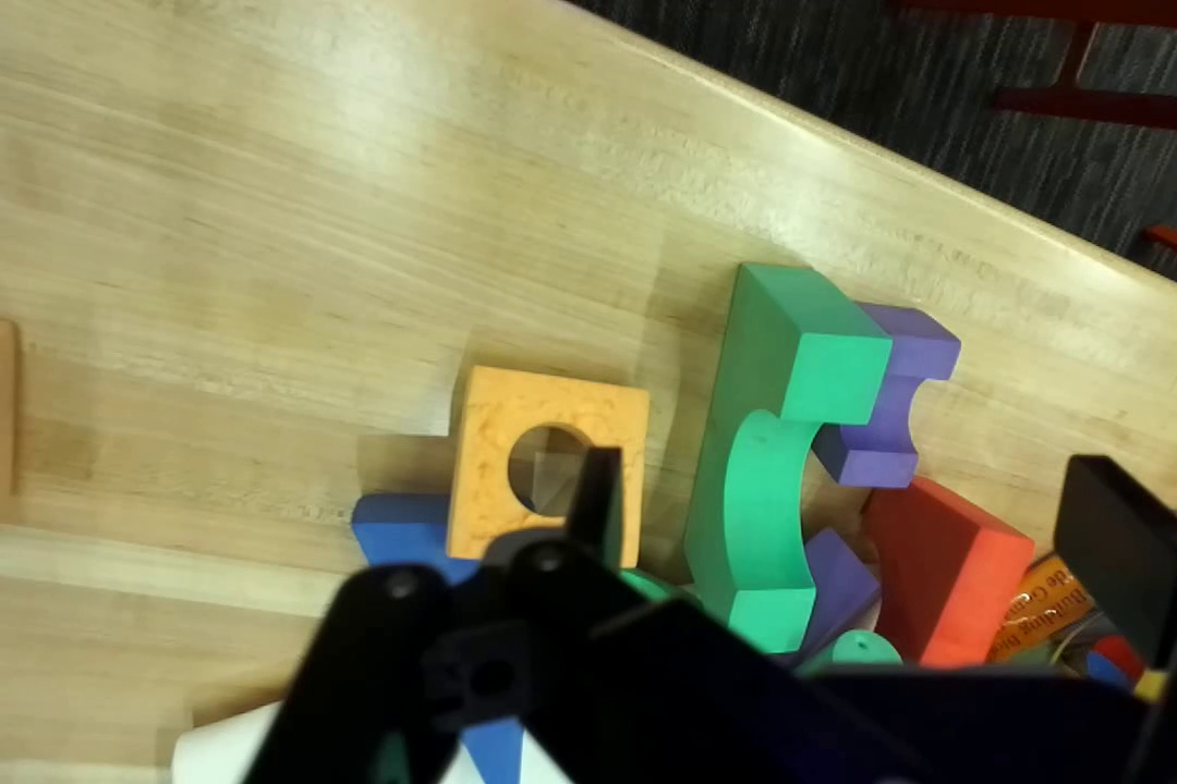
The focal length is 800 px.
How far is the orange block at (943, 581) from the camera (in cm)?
36.9
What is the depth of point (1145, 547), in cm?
13.0
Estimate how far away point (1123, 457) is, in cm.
46.0
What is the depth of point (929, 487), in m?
0.399
